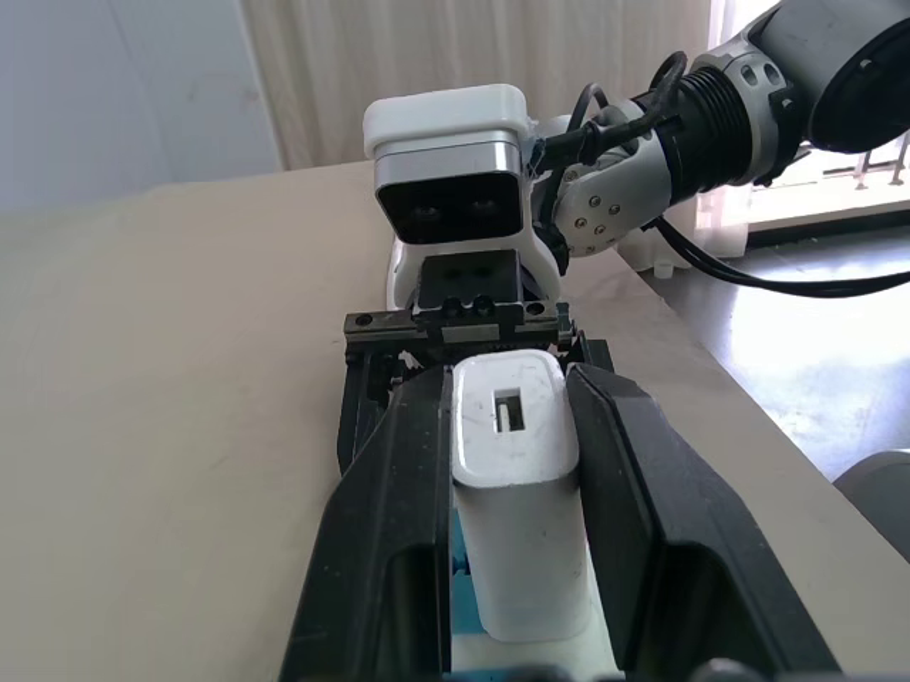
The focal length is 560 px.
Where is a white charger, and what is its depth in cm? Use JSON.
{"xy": [515, 471], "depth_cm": 8.7}
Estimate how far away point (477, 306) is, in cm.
18.1
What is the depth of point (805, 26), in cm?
24.6
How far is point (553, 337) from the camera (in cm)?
18.6
